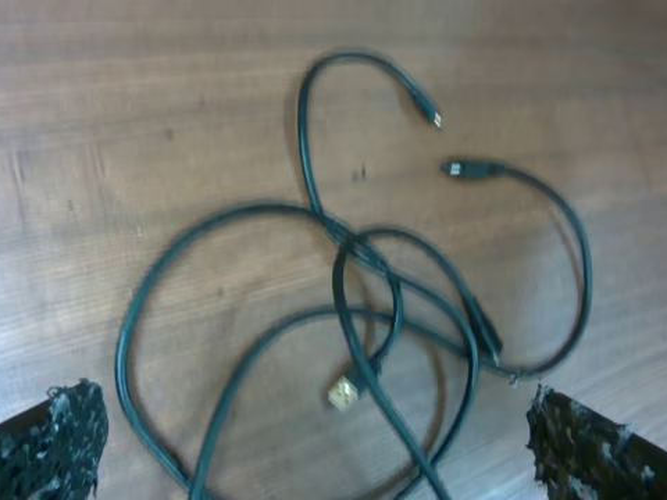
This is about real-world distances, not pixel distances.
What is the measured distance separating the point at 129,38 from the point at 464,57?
244mm

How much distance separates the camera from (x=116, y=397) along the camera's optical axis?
211 millimetres

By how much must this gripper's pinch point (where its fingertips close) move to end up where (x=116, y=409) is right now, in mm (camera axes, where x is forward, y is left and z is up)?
(114, 100, -41)

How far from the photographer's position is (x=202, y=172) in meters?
0.25

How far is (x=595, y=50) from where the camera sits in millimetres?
425

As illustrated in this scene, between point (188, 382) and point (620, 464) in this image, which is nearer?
point (620, 464)

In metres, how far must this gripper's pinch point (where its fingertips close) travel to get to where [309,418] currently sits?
0.16

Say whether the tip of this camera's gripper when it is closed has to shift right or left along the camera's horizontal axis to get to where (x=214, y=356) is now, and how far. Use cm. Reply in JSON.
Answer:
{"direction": "left", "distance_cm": 5.9}

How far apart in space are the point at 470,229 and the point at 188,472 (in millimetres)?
229

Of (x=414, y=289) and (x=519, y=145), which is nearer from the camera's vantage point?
(x=414, y=289)

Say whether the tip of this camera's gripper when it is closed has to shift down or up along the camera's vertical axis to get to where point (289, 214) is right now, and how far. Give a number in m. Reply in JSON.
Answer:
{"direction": "up", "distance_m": 0.055}

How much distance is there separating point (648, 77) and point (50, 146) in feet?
1.71

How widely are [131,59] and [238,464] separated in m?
0.23

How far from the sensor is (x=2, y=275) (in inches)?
8.05

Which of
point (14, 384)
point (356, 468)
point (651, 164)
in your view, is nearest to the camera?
point (14, 384)

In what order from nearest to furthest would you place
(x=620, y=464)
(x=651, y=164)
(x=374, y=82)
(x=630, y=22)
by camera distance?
(x=620, y=464) → (x=374, y=82) → (x=651, y=164) → (x=630, y=22)

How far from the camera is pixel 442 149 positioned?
1.062 ft

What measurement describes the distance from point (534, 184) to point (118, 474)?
33.2 centimetres

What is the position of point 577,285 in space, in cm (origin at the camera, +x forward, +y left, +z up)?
(34.3, -18.5, -2.7)

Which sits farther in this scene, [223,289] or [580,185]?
[580,185]

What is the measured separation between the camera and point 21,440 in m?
0.07

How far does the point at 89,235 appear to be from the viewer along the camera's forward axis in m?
0.22

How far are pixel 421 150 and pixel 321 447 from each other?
0.20 metres

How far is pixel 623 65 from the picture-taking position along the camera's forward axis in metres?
0.44

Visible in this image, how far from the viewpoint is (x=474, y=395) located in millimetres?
281

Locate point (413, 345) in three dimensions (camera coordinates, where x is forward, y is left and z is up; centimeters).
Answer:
(27.8, -4.9, -5.8)

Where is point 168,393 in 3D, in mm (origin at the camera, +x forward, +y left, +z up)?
(219, 81, -71)
